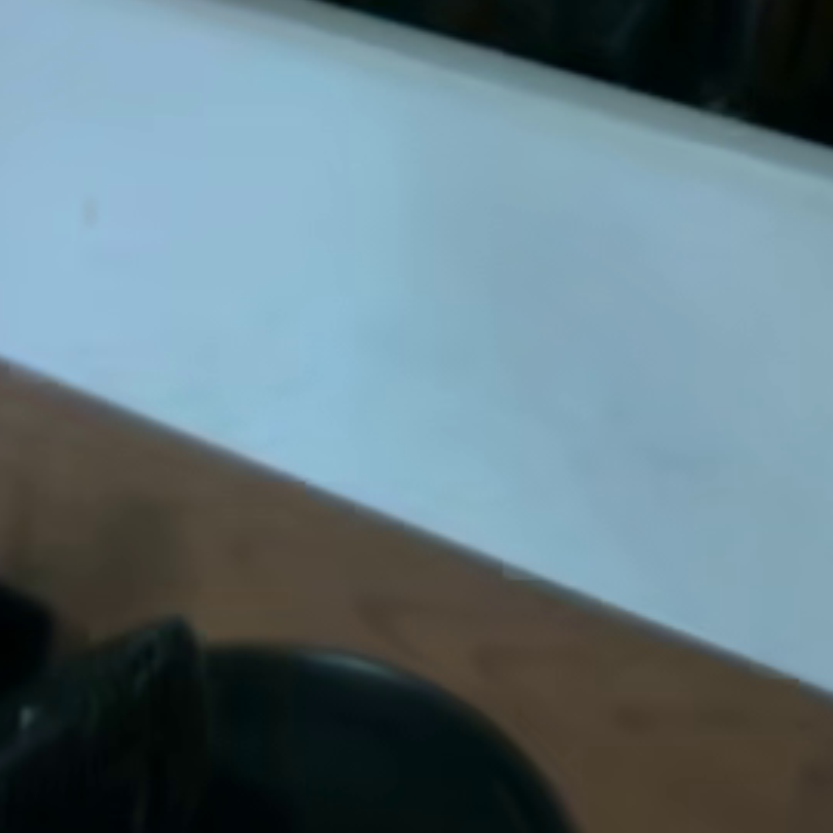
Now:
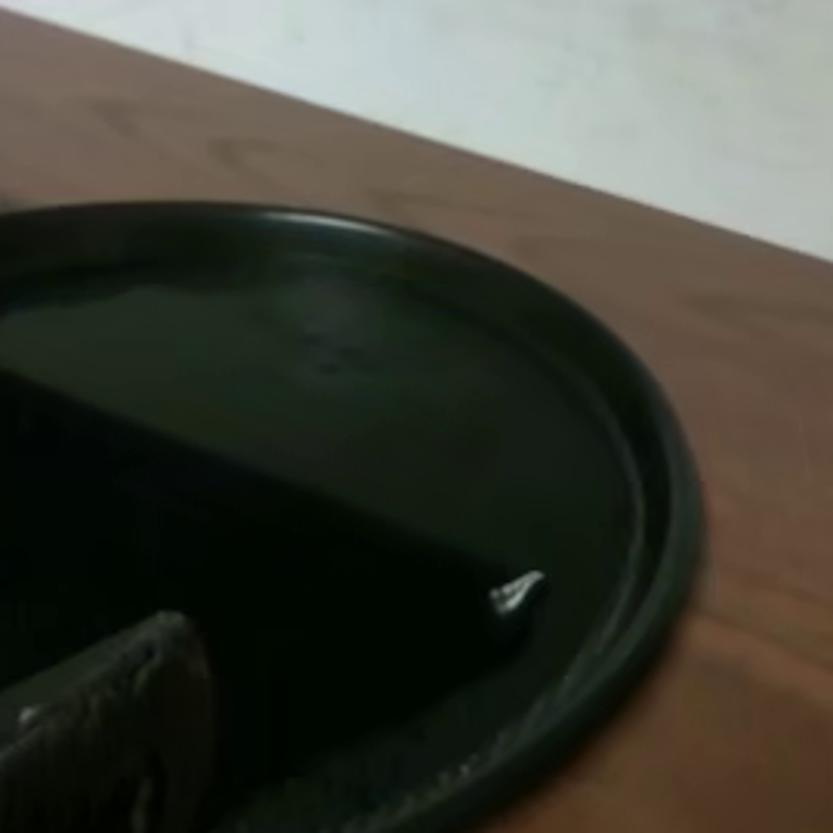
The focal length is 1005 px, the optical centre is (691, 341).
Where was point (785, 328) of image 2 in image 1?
[682, 750]
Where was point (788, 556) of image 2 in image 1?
out of view
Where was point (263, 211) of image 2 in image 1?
[271, 659]
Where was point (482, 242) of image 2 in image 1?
[443, 664]
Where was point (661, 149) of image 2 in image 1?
[596, 557]
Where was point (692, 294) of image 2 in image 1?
[610, 715]
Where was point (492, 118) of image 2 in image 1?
[458, 516]
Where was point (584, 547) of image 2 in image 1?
out of view
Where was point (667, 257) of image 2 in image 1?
[593, 671]
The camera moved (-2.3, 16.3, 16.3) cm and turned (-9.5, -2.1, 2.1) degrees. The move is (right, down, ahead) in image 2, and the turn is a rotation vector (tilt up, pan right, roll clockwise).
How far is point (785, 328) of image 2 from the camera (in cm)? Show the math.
Same point in image 1: (682, 750)
Lens distortion: small
Corrected for the turn = (682, 750) rotated by (9.5, 2.1, -2.1) degrees = (730, 566)
Parallax in y = 566 − 328 = 238 px
Pixels from centre = 566 − 341 = 225 px
Depth = (focal length × move down − pixels from centre × move ahead) / parallax = (1005 × 16.3 − 225 × 16.3) / 238 = (16381.5 − 3667.5) / 238 = 12714 / 238 = 53.4 cm
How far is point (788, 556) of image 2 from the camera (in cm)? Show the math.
Same point in image 1: out of view, so can't triangulate
Depth ≈ 37.4 cm
